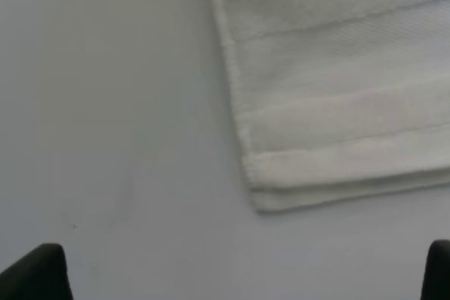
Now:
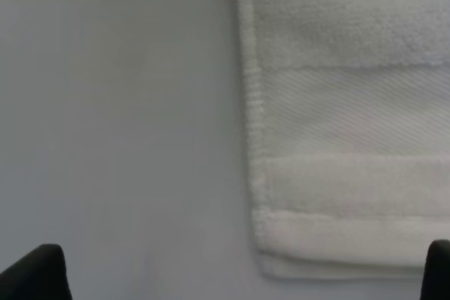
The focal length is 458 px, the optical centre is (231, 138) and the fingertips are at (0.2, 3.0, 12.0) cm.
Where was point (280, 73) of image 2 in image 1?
[248, 42]
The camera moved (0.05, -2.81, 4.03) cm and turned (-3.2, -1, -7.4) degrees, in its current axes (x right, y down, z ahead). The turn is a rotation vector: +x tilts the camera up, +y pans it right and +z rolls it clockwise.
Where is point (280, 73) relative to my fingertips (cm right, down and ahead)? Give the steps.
Match in image 1: (248, 42)
Lens distortion: small
With the camera's turn undone = (248, 42) rotated by (3.2, 1, 7.4) degrees = (270, 18)
Shift in y = 18 − 73 = -55 px
Pixels from centre = 18 − 138 = -120 px
Depth = (focal length × move down − pixels from centre × move ahead) ÷ shift = (458 × (-2.81) − (-120) × 4.03) ÷ (-55) = (-1286.98 − (-483.6)) ÷ (-55) = -803.38 ÷ (-55) = 14.6 cm
Right of the camera = (x − centre x) × depth ÷ focal length = (280 − 231) × 14.6 ÷ 458 = 1.6 cm
Down from the camera = (y − centre y) × depth ÷ focal length = (73 − 138) × 14.6 ÷ 458 = -2.1 cm
Offset = (right, down, depth) − fingertips = (1.6, -2.1, 14.6) − (0.2, 3.0, 12.0) = (1.4, -5.1, 2.6) cm
Is that point where the fingertips would close? no
